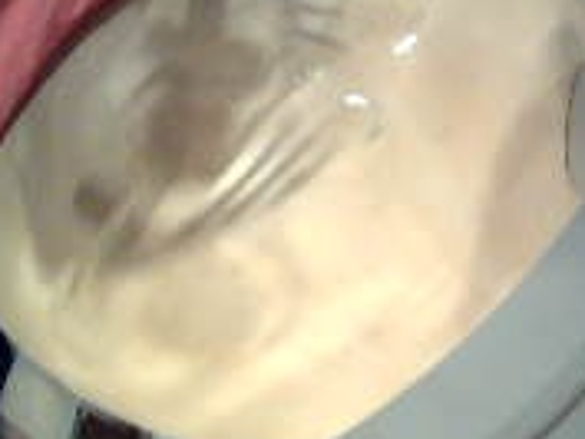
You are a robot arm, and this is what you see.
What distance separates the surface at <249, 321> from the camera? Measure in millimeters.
170 millimeters.
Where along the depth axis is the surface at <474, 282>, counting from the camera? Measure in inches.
7.6 inches.
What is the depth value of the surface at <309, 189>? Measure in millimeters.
143 millimeters.
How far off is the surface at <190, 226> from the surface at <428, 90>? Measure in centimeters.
16.3 centimeters.
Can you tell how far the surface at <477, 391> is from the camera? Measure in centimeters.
43.8 centimeters.
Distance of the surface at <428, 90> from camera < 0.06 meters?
Nope.
